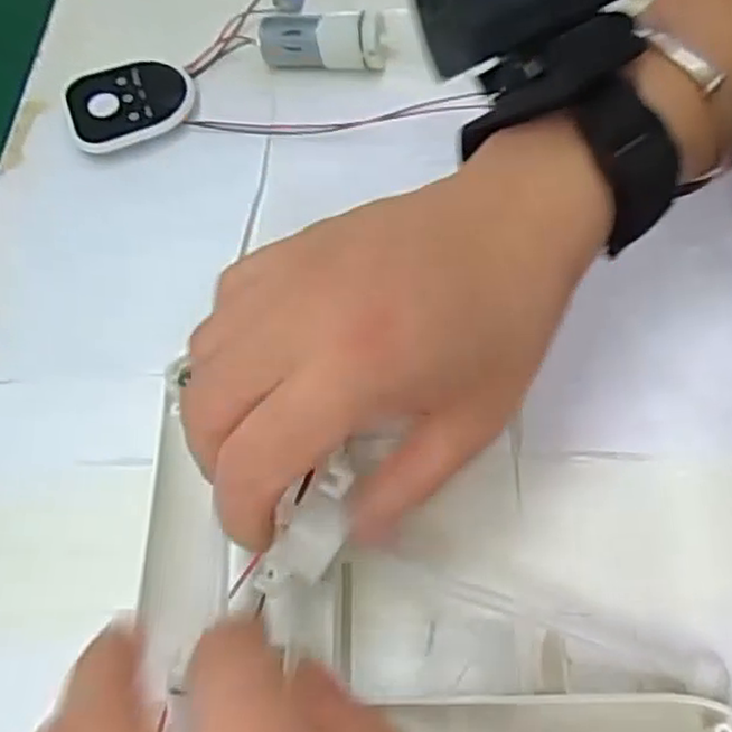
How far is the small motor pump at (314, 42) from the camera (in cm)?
38.2
